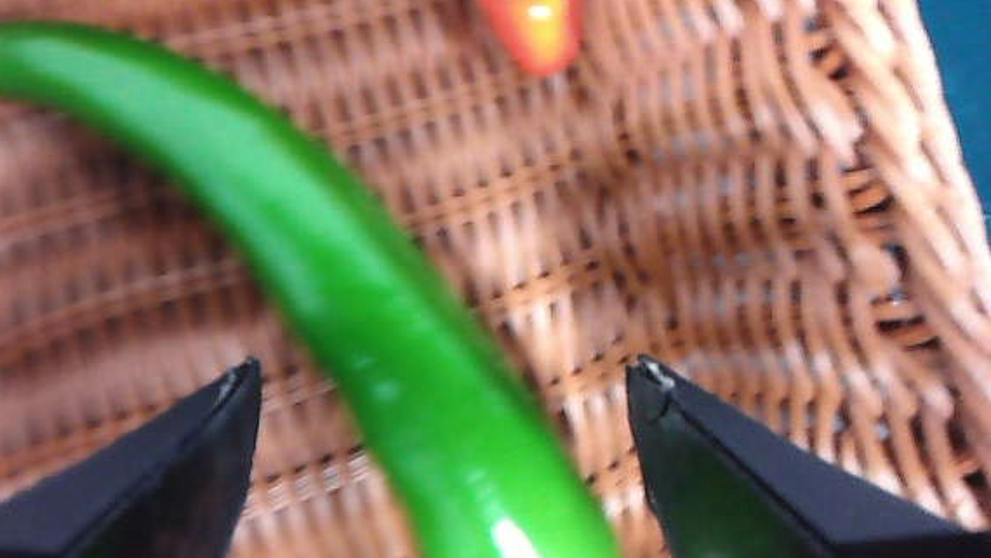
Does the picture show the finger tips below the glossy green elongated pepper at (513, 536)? No.
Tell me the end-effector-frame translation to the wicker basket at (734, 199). Move 5.0 cm right, 2.7 cm up and 1.7 cm forward.
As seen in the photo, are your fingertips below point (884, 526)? No.
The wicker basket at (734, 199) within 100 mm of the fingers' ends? Yes.
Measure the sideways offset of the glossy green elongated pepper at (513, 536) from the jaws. It's 1.1 cm right.
